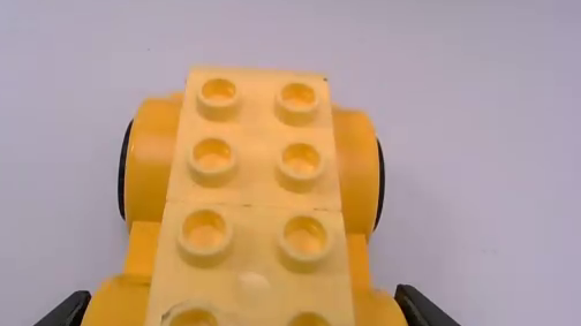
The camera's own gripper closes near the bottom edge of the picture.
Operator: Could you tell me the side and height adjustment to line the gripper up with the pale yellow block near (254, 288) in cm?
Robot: Right: 0.1 centimeters, up: 2.2 centimeters.
